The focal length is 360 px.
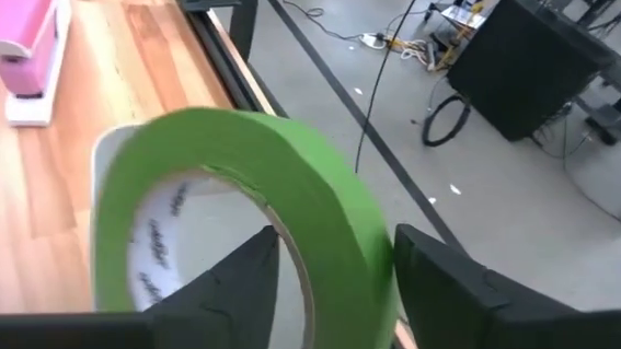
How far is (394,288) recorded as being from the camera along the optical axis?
0.330ft

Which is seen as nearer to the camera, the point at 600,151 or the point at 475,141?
the point at 475,141

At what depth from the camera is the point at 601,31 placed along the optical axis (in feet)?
9.784

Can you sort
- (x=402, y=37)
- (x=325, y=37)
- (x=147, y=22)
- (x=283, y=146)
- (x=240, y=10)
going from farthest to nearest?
1. (x=402, y=37)
2. (x=325, y=37)
3. (x=240, y=10)
4. (x=147, y=22)
5. (x=283, y=146)

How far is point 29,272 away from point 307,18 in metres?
2.293

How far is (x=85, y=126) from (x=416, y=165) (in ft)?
5.046

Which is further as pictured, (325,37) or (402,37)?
(402,37)

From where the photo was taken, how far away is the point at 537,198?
179.4 centimetres

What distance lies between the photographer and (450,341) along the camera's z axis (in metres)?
0.073

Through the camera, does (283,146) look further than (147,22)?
No

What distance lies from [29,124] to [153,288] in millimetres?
238

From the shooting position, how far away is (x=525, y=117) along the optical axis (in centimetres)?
193.1

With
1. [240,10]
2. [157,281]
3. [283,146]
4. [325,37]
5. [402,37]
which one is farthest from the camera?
[402,37]

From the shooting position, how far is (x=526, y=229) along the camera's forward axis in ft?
5.349

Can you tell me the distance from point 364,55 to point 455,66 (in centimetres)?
54.5

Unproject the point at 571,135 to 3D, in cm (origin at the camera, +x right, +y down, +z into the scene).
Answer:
(168.2, -25.4, 229.0)

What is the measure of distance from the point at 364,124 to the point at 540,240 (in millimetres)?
973

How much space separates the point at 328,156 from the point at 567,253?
1959mm

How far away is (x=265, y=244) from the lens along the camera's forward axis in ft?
0.284

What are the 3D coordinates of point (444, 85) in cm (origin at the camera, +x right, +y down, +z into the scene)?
(82.6, -54.8, 220.6)

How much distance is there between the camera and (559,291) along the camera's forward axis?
1465 mm

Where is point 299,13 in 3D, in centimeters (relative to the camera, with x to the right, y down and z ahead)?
(-7.0, -101.8, 225.1)

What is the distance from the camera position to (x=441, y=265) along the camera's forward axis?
0.254 ft
